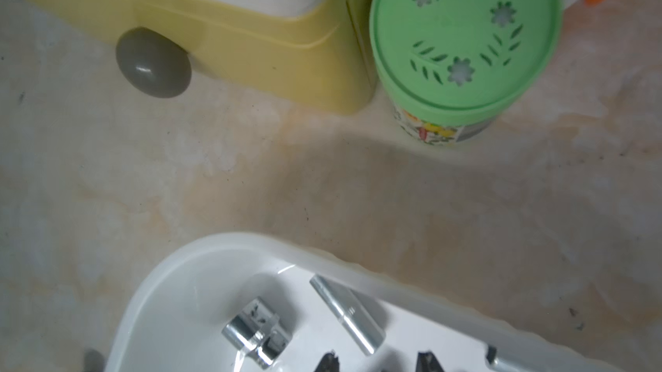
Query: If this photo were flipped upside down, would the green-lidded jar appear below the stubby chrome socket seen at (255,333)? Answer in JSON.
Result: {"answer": "yes"}
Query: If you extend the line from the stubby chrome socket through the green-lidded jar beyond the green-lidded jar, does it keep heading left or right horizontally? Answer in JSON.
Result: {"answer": "right"}
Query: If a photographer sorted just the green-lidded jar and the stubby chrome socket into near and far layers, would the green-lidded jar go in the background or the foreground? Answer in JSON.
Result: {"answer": "the foreground"}
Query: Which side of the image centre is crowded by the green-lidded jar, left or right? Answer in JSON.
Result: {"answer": "right"}
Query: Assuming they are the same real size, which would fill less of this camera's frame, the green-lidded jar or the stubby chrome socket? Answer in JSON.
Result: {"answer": "the stubby chrome socket"}
